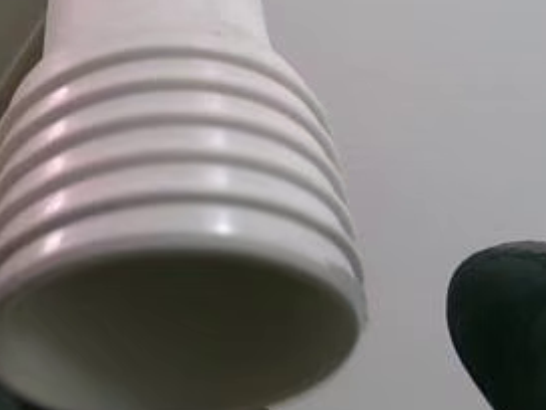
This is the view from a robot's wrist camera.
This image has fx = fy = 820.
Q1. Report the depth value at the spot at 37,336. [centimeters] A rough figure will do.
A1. Maybe 9 cm.

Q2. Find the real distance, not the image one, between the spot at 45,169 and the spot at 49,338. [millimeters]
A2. Around 21 mm.

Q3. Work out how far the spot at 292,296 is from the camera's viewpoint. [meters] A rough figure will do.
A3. Maybe 0.09 m.

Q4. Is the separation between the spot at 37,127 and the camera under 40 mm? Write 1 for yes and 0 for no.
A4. 0

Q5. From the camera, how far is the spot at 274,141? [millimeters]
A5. Approximately 86 mm.

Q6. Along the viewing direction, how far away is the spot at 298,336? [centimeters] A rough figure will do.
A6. 9 cm.

